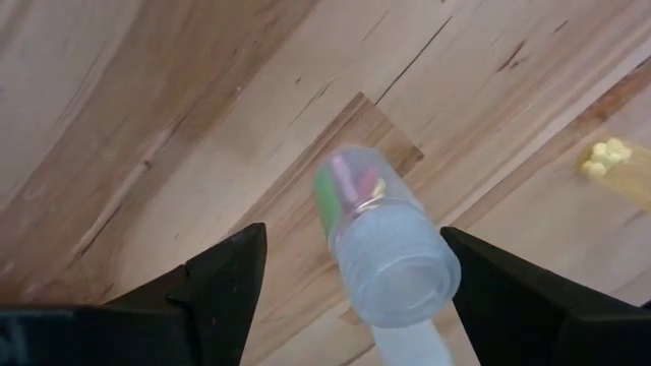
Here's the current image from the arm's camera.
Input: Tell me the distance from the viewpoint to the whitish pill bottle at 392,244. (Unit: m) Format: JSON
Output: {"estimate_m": 0.080}
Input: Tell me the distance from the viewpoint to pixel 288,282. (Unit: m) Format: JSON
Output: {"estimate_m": 0.154}
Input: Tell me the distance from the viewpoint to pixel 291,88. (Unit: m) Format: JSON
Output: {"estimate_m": 0.109}
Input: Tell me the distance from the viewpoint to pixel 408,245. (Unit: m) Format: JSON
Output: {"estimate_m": 0.079}
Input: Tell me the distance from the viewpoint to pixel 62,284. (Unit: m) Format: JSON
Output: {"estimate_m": 0.127}
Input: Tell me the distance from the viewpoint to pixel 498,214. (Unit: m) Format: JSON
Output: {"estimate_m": 0.165}
